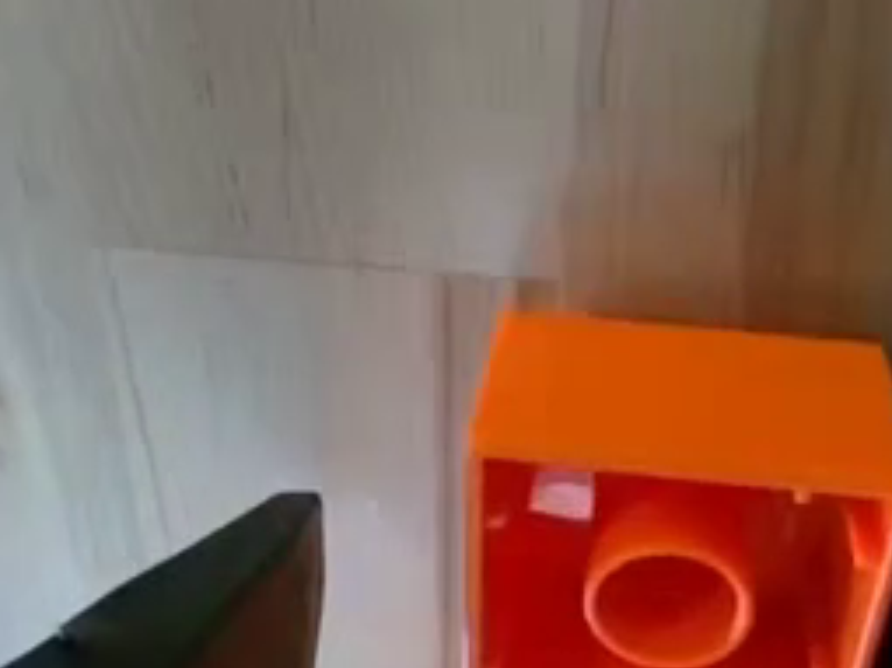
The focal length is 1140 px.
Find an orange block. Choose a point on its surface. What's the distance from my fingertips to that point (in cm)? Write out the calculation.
Where the fingertips would meet: at (602, 554), depth ≈ 11.0 cm
Orange block: at (694, 480), depth ≈ 8.6 cm
Forward = object depth - fingertip depth = 8.6 - 11.0 = -2.4 cm
Right of the fingertips ≈ 0.5 cm
Down from the fingertips ≈ -1.0 cm
Distance = √(forward² + right² + down²) = √((-2.4)² + 0.5² + (-1.0)²) = 2.6 cm
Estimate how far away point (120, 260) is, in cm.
10.6
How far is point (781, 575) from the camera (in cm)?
9.1
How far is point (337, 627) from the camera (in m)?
0.13
